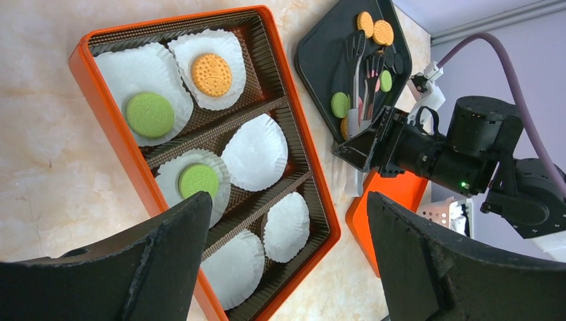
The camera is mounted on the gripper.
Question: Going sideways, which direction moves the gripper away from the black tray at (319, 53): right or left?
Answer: left

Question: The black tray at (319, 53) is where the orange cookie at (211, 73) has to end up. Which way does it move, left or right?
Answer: right

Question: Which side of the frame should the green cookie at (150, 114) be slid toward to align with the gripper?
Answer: right

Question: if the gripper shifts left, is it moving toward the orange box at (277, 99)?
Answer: yes

